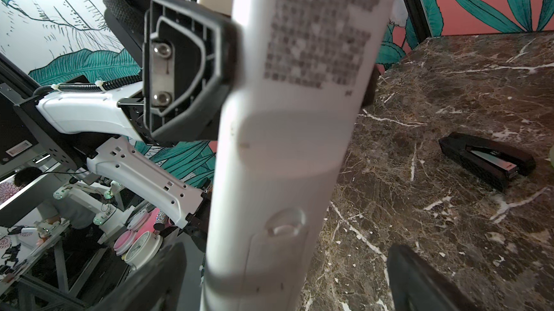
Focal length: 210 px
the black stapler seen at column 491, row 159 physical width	5 cm
